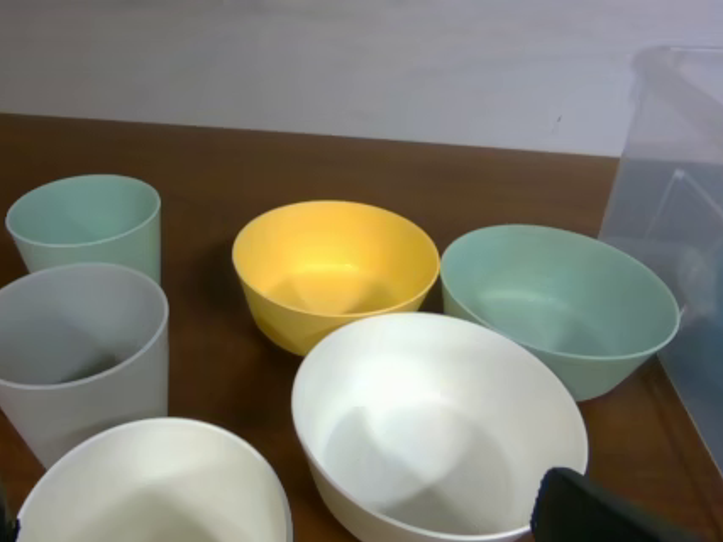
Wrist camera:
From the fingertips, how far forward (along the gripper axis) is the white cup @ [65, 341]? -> 0.154 m
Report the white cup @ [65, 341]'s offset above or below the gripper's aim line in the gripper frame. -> down: 0.056 m
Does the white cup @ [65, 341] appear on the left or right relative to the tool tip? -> left
